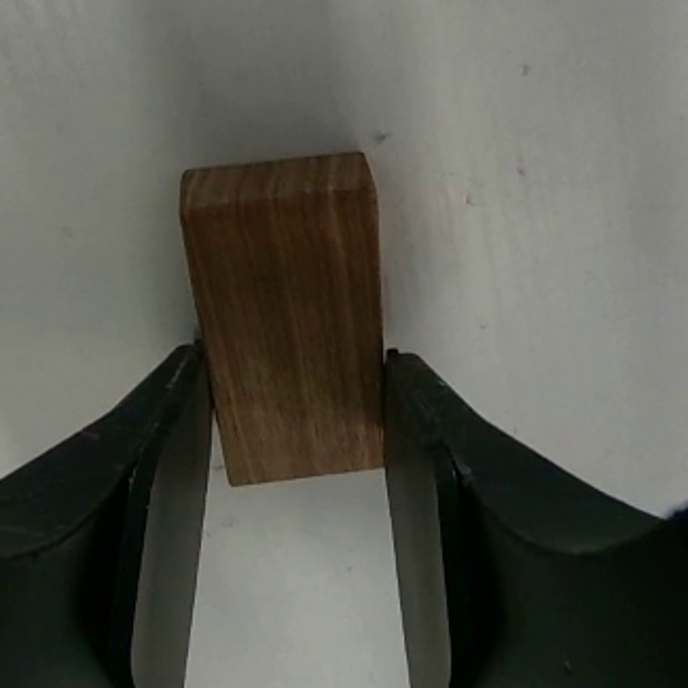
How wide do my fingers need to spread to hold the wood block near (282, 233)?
2.9 cm
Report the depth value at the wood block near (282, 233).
12.6 cm
